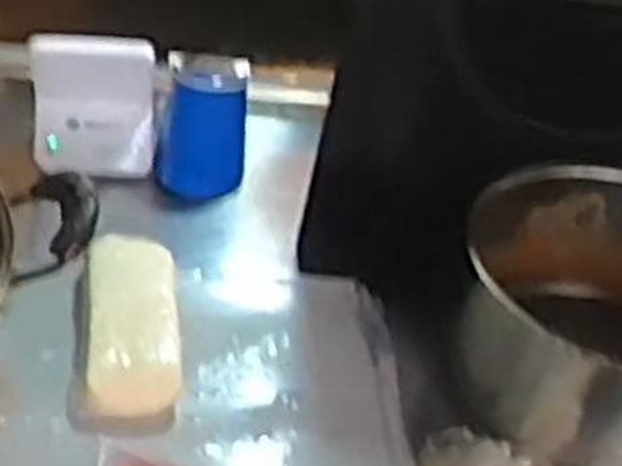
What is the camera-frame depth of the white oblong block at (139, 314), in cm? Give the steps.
Edge pixels: (134, 236), (134, 418)
True size parallel to the image plane ≈ 14.5 cm
Size in pixels = 418 − 236 = 182 px
Focal length ≈ 1080 px
Distance = focal length × true size / size in pixels = 1080 × 14.5 / 182 = 86.0 cm
